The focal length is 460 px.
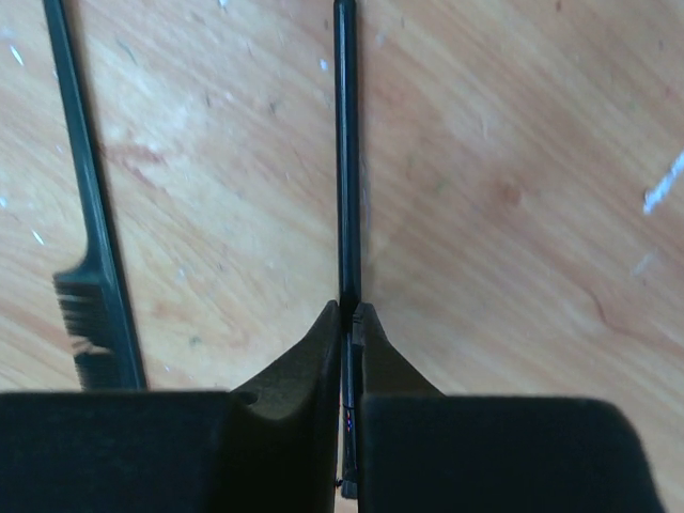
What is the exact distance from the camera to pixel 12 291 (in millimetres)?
162

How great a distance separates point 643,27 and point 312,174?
95 millimetres

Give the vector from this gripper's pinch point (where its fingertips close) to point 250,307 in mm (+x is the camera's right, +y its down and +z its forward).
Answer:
(-34, -2, 8)

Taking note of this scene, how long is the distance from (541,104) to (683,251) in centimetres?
6.8

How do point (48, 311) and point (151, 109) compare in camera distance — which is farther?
point (48, 311)

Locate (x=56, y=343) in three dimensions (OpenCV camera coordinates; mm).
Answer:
(-102, 31, 170)

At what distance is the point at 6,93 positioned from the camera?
132mm

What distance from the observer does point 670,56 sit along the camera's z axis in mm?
113

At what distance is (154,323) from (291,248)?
0.06 meters

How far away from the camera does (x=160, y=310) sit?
0.527 ft

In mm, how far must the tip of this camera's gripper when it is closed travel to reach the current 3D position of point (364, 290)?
9

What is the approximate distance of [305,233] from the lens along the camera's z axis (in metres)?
0.14

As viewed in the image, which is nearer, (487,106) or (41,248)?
(487,106)

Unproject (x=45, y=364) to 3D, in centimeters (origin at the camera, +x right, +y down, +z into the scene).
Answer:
(-10.9, 4.0, 17.5)

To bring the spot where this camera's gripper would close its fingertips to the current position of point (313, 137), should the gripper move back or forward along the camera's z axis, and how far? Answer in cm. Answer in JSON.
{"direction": "back", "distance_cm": 1.9}

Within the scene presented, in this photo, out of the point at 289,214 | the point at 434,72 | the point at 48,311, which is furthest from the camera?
the point at 48,311

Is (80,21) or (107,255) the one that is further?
(107,255)

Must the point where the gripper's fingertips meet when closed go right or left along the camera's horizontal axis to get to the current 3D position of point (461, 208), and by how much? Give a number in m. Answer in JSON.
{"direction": "right", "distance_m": 0.032}

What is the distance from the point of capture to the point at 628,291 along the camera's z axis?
0.471ft

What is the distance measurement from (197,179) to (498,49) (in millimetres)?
92

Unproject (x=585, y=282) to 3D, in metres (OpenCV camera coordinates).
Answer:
(0.079, 0.008, 0.144)

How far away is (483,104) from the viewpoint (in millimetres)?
123

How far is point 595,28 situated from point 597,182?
0.04 metres

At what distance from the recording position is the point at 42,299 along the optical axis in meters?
0.16

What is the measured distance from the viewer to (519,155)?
12.8 centimetres

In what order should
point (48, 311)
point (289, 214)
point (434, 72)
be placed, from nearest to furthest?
point (434, 72) → point (289, 214) → point (48, 311)
